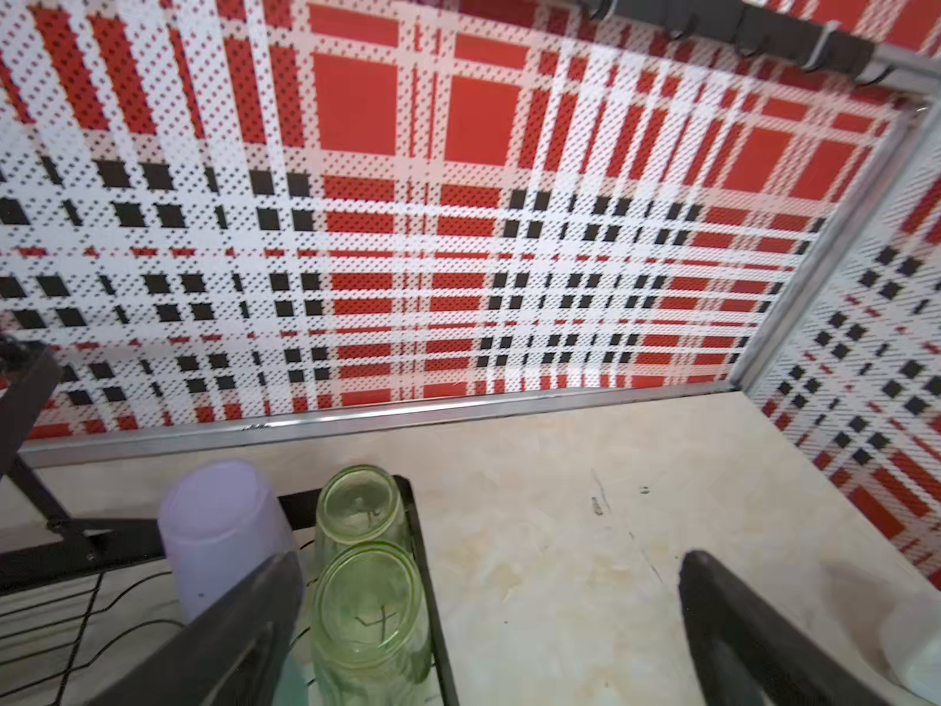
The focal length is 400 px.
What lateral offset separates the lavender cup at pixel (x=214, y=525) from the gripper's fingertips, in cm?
Maybe 16.9 cm left.

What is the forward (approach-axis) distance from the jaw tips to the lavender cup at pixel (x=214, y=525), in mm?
About 111 mm, forward only.

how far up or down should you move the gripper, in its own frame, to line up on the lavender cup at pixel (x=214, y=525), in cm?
Move 11.4 cm down.

